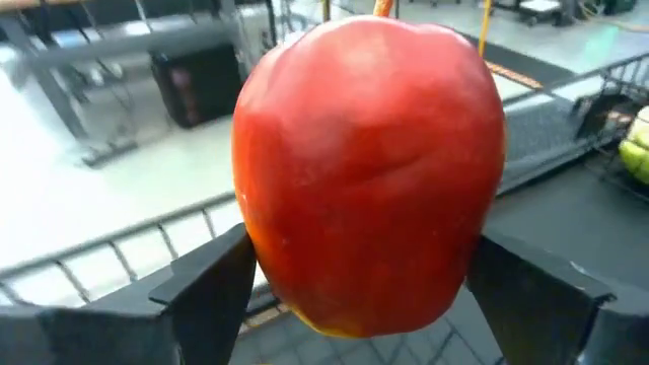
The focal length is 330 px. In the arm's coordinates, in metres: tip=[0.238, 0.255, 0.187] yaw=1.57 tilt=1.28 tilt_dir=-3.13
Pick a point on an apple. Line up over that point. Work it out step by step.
Apple: at (370, 172)
Where the gripper would land: (357, 243)
Error right in the picture ≈ 0.000 m
Error up in the picture ≈ -0.022 m (as if seen from straight overhead; perspective puts the point's pixel above the landing spot)
Picture right, in the arm's axes = (cos(yaw), sin(yaw)) = (cos(1.57), sin(1.57)) = (0.001, 1.000)
Picture up, in the arm's axes = (-sin(yaw), cos(yaw)) = (-1.000, 0.001)
Move = error right * picture right + error up * picture up = 0.000 * (0.001, 1.000) + (-0.022) * (-1.000, 0.001) = (0.022, 0.000) m
New position = tip + move = (0.238, 0.255) + (0.022, 0.000) = (0.260, 0.255) m
Distance to move = sqrt(0.022^2 + 0.000^2) = 0.022 m
Lined up to begin with (within 0.02 m)? 0.022 >= 0.02, so no
